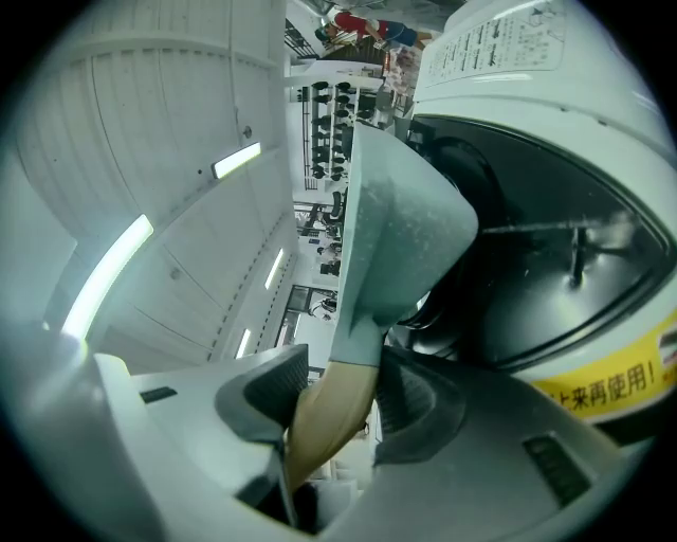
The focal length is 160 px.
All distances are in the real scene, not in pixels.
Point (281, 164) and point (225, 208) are 205.2 centimetres apart.
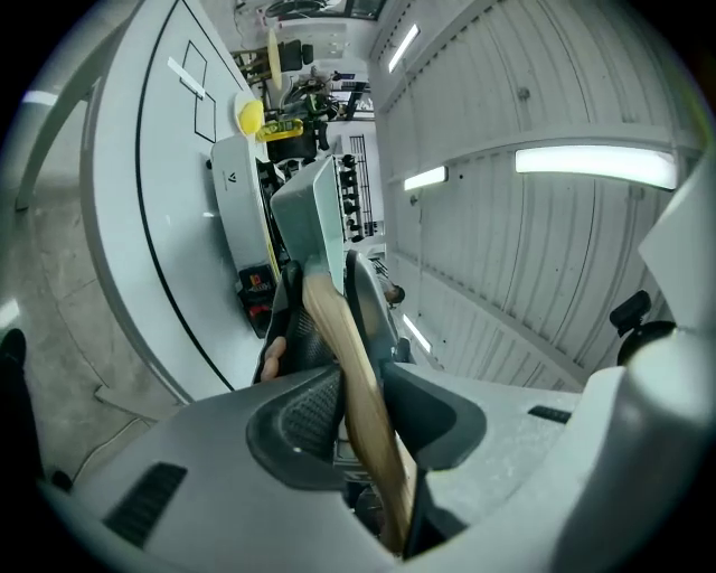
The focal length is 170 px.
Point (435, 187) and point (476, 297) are 179.3 centimetres apart.
